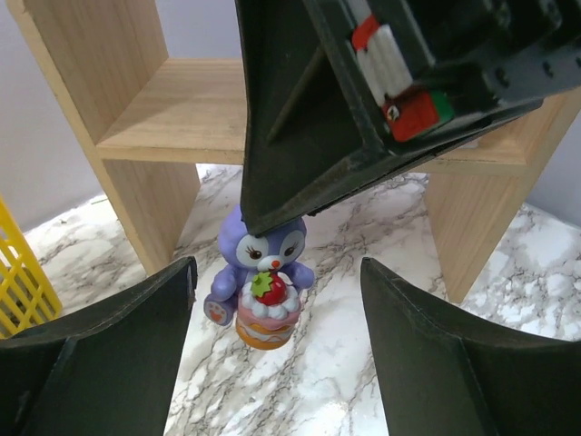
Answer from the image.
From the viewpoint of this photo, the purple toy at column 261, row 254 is 14 centimeters away.
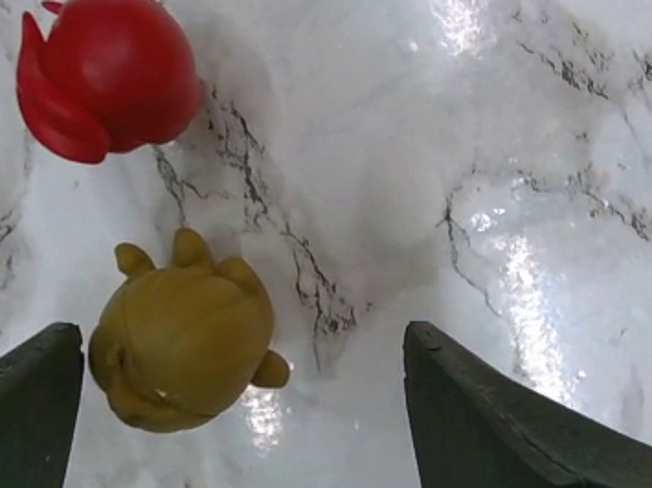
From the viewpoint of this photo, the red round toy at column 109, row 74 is 14 centimeters away.
